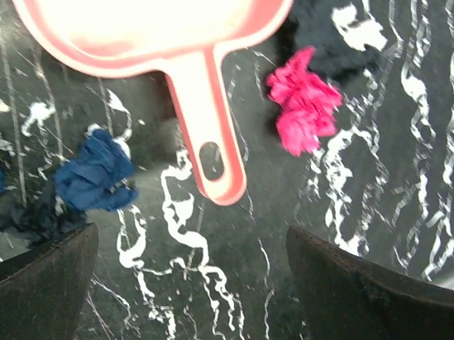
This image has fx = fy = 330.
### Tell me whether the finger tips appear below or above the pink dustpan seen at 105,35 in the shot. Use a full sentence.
The finger tips appear below the pink dustpan seen at 105,35 in the shot.

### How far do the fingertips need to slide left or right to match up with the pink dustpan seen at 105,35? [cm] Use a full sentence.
Lining my fingers up with the pink dustpan seen at 105,35 takes a sideways move of 4.7 cm left.

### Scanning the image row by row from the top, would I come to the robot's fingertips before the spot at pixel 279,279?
Yes.

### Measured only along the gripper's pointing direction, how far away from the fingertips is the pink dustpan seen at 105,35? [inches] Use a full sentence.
Along the tool axis, the pink dustpan seen at 105,35 sits beyond the tool tip by 3.7 in.

